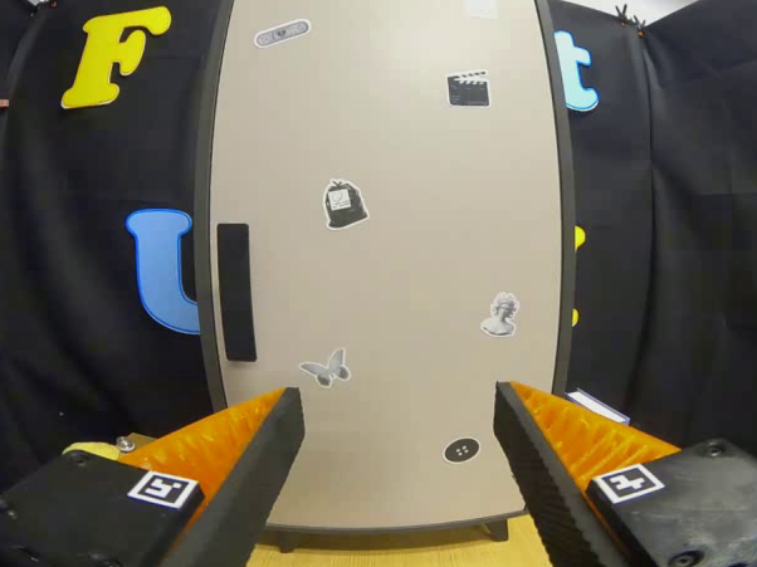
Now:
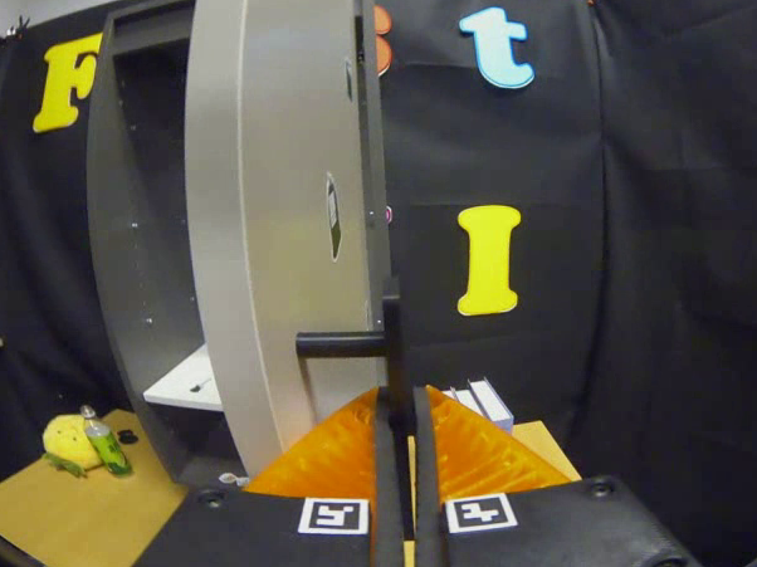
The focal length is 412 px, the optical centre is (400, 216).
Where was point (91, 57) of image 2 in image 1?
[140, 32]
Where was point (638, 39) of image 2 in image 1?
[686, 72]
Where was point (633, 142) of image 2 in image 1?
[680, 168]
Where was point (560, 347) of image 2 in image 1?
[607, 364]
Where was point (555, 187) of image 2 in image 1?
[610, 209]
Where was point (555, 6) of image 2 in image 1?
[610, 35]
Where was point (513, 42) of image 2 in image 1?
[580, 66]
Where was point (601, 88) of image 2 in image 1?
[649, 116]
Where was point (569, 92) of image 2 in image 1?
[622, 118]
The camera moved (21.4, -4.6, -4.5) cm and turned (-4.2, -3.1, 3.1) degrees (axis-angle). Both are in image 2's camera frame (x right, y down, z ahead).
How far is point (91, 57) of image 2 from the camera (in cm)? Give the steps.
In image 1: (140, 32)
Lens distortion: too large to triangulate
Depth ≈ 81.7 cm
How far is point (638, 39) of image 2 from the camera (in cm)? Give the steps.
In image 1: (686, 72)
Lens distortion: too large to triangulate
Depth ≈ 87.4 cm
